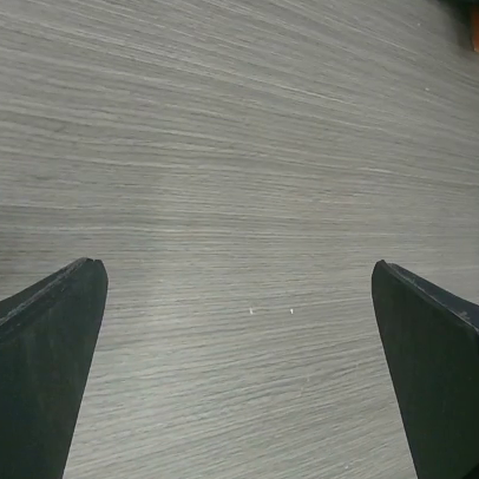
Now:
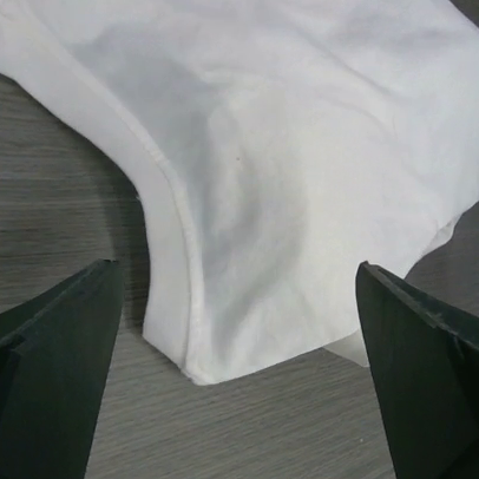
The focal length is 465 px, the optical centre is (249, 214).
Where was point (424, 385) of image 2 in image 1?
on the gripper
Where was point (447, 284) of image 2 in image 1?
hidden
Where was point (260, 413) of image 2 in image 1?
[247, 432]
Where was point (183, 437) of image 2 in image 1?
[174, 450]
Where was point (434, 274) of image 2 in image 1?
hidden
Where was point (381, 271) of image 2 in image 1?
on the gripper
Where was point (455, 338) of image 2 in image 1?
on the gripper
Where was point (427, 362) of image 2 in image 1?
on the gripper
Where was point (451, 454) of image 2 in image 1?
on the gripper
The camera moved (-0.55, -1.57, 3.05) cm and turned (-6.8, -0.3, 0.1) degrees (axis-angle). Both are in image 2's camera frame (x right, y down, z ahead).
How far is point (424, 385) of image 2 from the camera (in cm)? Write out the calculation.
Same point in image 1: it moves with the camera, so can't triangulate
Depth by eye ~ 9.4 cm
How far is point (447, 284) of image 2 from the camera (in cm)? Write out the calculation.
Same point in image 1: hidden, so can't triangulate
Depth by eye ~ 38.4 cm
